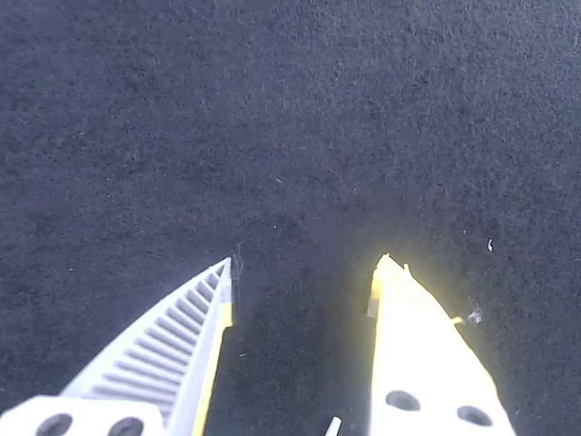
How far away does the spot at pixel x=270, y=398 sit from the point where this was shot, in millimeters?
174 mm.

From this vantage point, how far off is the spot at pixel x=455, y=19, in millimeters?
194 mm.

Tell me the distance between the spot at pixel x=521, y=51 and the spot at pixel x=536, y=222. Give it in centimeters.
8.8 cm.

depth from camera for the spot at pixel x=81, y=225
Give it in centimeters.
14.6 cm.

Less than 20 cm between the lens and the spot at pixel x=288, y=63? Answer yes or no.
Yes.

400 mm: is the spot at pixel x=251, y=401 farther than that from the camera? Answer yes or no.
No.

